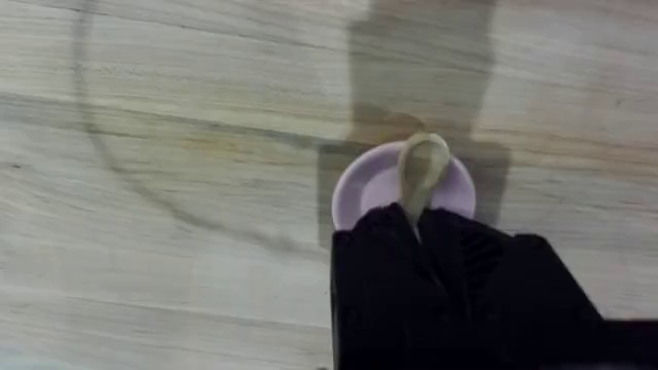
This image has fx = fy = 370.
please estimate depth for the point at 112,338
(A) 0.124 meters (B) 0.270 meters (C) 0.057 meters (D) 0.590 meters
B
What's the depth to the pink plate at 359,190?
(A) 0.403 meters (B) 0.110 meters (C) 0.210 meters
C
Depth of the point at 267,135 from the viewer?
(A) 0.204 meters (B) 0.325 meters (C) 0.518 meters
A
